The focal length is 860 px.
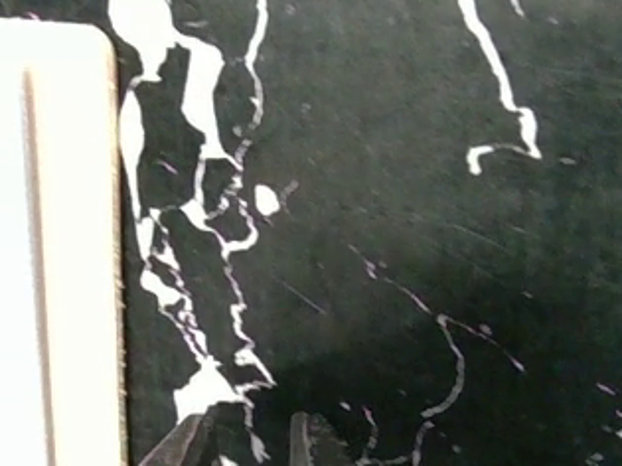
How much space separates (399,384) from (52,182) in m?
0.07

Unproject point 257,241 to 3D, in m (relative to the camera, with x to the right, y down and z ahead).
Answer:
(-0.009, 0.002, 0.143)

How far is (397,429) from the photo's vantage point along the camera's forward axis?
14.2 cm

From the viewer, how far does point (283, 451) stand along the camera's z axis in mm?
153

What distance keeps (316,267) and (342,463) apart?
0.04 m

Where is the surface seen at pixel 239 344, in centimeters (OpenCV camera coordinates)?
(-1.3, 2.0, 15.0)

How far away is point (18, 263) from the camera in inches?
6.12

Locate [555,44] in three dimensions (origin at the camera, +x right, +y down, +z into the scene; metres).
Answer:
(0.032, -0.025, 0.117)

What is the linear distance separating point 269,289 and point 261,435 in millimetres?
29

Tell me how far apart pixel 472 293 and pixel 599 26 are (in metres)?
0.04

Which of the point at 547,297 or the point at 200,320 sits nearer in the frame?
the point at 547,297

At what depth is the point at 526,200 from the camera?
0.407ft

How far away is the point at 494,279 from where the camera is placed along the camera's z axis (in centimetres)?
12.9

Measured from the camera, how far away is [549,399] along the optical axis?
0.427ft

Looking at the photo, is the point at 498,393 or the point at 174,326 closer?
the point at 498,393

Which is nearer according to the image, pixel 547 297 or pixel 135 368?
pixel 547 297

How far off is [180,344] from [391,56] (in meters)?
0.07

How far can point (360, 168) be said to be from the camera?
0.436 feet

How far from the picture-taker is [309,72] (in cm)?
13.2

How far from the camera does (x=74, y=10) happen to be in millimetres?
146

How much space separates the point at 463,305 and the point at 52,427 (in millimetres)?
88
